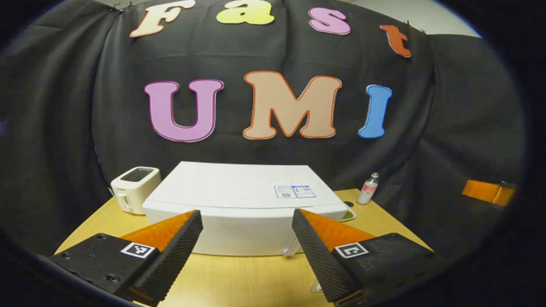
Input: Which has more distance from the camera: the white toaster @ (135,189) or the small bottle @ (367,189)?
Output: small bottle
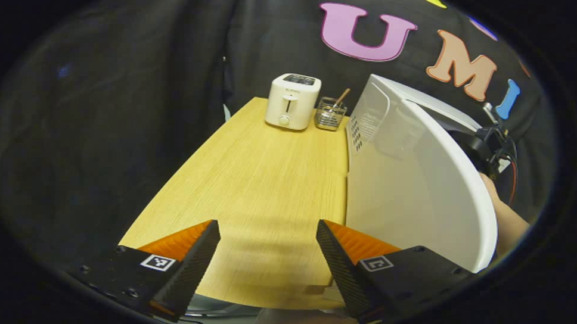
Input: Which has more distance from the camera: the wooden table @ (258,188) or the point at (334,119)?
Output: point at (334,119)
